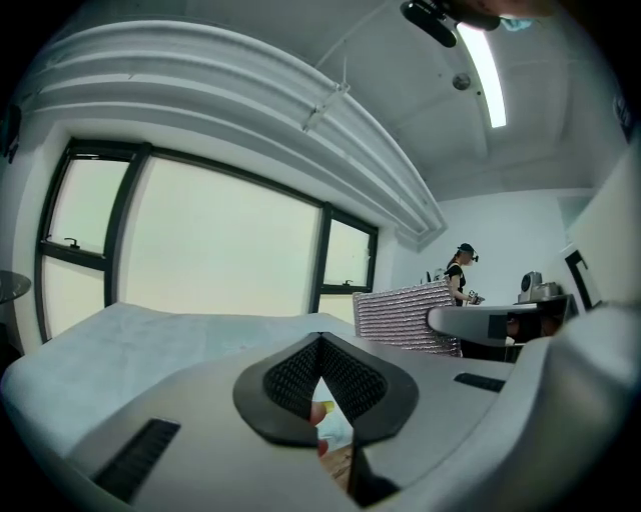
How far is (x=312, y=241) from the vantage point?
5.069 ft

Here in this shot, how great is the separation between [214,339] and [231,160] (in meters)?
1.22

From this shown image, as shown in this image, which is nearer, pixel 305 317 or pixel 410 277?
pixel 305 317

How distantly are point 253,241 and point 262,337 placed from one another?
32.82 inches

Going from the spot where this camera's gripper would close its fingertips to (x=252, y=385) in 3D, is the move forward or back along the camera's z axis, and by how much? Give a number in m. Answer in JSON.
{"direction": "back", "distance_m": 0.061}

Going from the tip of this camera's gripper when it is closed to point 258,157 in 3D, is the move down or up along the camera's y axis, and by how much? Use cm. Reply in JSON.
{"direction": "up", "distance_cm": 77.5}

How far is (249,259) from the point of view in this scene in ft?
3.92

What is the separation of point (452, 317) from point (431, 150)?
3.13 metres

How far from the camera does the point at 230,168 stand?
1.03 m

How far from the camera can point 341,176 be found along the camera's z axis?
1316mm

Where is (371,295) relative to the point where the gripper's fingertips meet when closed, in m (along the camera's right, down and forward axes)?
(0.058, -0.005, 0.074)

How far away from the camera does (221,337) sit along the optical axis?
0.53 meters

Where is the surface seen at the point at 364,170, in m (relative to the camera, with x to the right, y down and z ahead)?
(0.420, -0.820, 1.277)

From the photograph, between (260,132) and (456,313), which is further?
(260,132)

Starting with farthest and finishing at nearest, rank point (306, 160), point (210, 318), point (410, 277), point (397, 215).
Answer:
point (410, 277)
point (397, 215)
point (306, 160)
point (210, 318)

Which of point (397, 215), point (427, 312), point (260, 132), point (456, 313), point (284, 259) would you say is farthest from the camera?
point (397, 215)

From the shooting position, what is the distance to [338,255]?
169.2 centimetres

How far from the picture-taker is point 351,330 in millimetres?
853

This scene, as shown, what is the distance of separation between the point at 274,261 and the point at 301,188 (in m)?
0.72

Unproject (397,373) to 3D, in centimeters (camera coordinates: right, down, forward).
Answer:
(3.6, 5.4, 5.5)

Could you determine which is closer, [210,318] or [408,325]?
[408,325]

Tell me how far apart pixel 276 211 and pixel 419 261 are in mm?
2430

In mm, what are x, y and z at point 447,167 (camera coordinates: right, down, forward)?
(2417, -1708, 2100)

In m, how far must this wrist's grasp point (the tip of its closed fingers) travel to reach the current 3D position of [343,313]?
1.76

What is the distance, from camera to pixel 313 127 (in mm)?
854

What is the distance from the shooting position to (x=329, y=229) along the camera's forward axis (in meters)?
1.56

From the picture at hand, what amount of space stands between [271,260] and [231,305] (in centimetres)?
51.0
